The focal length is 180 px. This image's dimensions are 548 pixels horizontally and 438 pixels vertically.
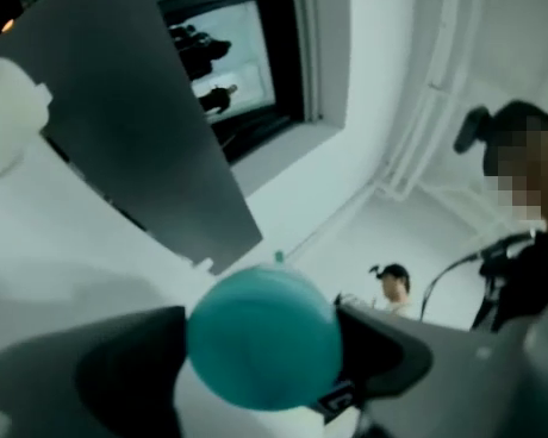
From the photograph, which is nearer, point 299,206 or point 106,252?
point 106,252

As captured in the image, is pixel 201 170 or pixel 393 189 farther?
pixel 393 189

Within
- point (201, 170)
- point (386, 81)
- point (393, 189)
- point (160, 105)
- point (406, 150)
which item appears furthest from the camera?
point (393, 189)

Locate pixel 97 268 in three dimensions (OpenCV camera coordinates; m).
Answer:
(-0.217, 0.062, 0.159)

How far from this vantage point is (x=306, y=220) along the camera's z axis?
141.5 centimetres

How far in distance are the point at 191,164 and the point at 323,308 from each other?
13.83 inches

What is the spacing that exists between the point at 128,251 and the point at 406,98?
2.149 metres

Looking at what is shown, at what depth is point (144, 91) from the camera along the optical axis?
200mm

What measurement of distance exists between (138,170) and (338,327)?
0.360m

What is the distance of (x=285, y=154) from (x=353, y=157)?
26.82 inches

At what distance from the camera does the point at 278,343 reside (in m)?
0.056

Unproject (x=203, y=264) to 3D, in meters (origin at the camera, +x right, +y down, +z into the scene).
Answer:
(-0.219, 0.143, 0.521)

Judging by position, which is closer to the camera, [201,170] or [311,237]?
[201,170]

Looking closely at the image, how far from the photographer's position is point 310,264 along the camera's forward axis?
1.871 m

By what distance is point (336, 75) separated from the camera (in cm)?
72.3

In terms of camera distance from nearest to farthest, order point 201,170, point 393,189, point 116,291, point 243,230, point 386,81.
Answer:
point 116,291, point 201,170, point 243,230, point 386,81, point 393,189

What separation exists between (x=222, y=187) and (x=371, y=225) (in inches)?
79.20

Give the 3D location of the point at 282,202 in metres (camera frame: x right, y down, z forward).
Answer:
(0.050, -0.089, 0.986)

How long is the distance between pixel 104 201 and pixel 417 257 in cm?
239.3

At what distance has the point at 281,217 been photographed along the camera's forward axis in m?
1.089

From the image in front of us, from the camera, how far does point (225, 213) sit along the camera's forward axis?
18.47 inches

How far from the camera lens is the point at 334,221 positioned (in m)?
1.768

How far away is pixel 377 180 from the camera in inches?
78.10
